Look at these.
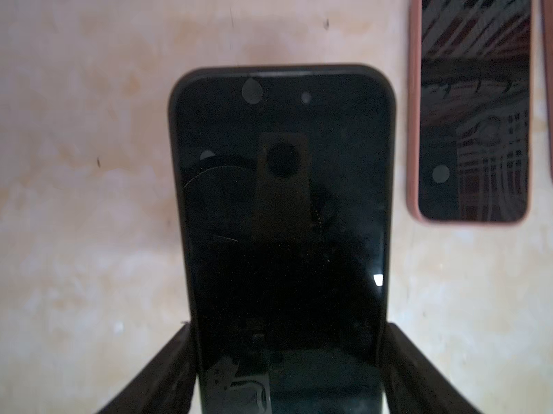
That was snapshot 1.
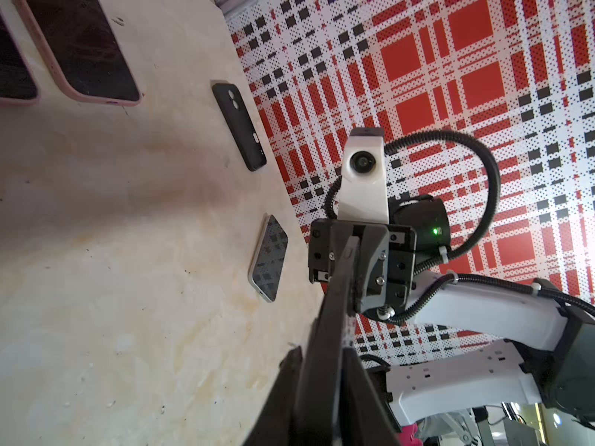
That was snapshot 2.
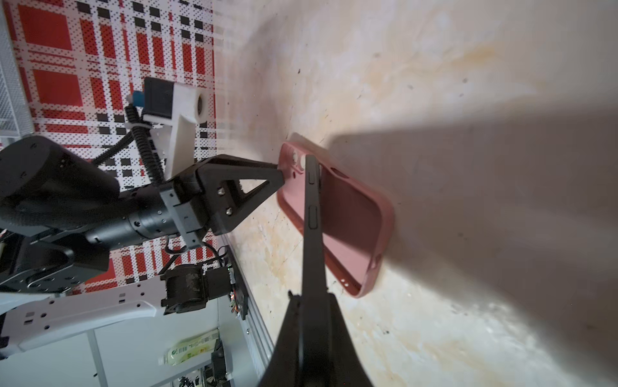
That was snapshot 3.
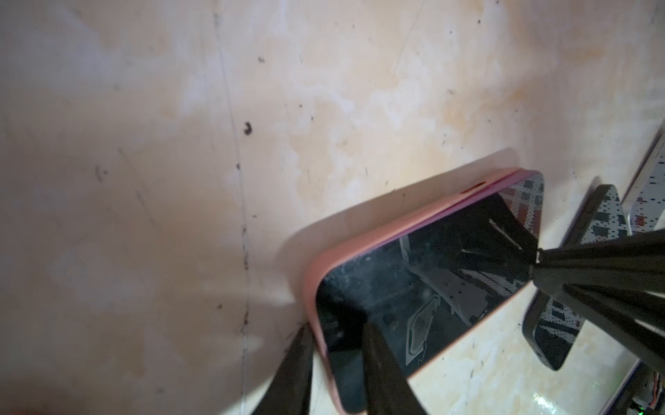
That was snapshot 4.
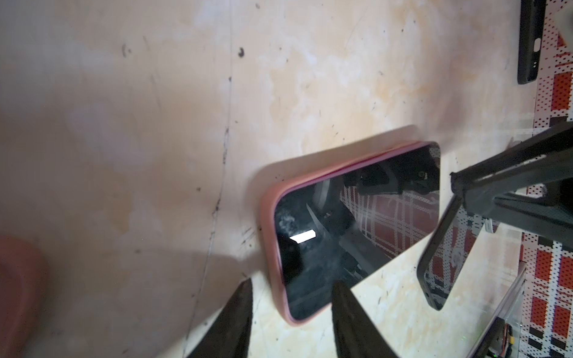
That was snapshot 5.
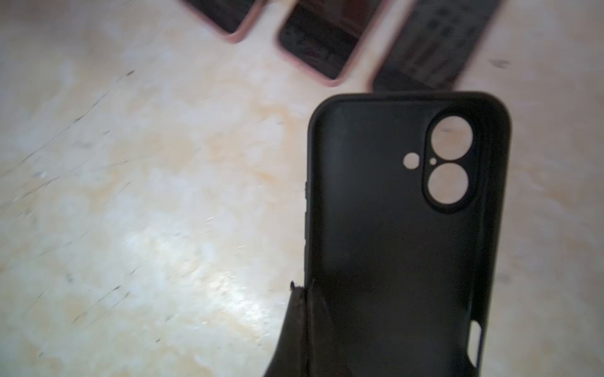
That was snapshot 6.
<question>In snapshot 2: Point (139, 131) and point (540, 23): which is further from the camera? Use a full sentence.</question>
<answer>Between point (139, 131) and point (540, 23), the greater distance from the camera belongs to point (540, 23).</answer>
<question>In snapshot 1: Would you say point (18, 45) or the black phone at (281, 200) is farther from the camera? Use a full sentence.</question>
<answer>Out of point (18, 45) and the black phone at (281, 200), the one further from the camera is point (18, 45).</answer>
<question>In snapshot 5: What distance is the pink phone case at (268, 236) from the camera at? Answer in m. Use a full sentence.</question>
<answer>The pink phone case at (268, 236) sits 0.10 m from the camera.</answer>
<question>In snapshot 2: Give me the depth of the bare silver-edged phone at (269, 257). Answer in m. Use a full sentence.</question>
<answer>Along the camera's viewing axis, the bare silver-edged phone at (269, 257) is 0.44 m out.</answer>
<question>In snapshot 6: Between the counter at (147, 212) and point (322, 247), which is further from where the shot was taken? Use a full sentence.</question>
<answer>Between point (322, 247) and the counter at (147, 212), the one lying at greater depth is the counter at (147, 212).</answer>
